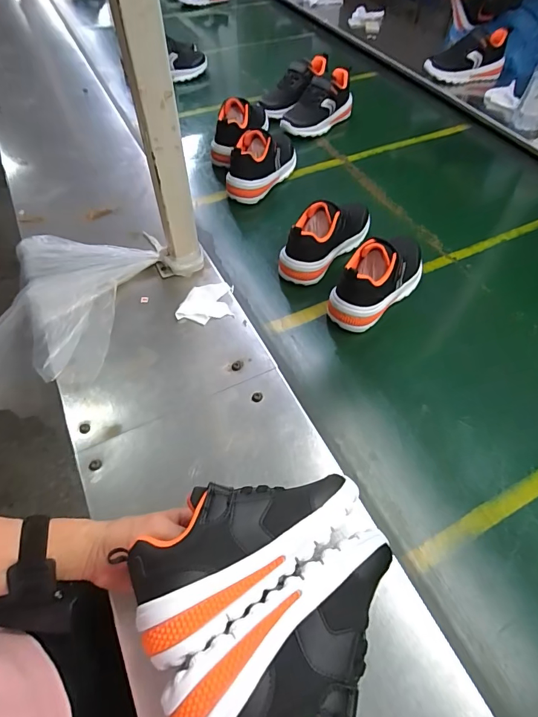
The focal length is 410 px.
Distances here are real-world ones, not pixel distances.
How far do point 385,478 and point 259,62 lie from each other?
1597 mm

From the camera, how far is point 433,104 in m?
1.156

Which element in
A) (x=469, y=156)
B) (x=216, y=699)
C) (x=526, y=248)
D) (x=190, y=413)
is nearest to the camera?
(x=216, y=699)

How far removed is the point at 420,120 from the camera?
3.904 feet

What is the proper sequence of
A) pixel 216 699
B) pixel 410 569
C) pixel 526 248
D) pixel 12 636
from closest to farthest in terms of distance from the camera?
pixel 216 699 < pixel 12 636 < pixel 410 569 < pixel 526 248

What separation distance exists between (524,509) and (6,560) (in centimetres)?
53.0

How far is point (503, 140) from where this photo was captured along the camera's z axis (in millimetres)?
998

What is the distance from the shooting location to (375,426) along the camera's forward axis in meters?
0.546

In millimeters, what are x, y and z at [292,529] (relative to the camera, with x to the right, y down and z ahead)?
(20, 144, 341)

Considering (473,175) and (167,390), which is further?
(473,175)

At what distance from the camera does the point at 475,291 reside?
688 millimetres

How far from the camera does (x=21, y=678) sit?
331 mm

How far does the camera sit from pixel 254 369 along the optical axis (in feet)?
1.812

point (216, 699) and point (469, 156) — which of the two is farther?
point (469, 156)

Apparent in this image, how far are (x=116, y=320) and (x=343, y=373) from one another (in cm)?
34.2

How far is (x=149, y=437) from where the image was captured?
0.494 m

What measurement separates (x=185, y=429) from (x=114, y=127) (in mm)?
825

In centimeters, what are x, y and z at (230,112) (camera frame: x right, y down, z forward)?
(-8.2, -52.4, 86.5)

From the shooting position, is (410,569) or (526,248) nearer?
(410,569)

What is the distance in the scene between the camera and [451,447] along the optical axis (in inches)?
20.65

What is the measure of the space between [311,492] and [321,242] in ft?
1.359

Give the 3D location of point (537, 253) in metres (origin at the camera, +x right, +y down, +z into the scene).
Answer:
(0.477, -0.186, 0.720)

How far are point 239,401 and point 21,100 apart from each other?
3.456ft
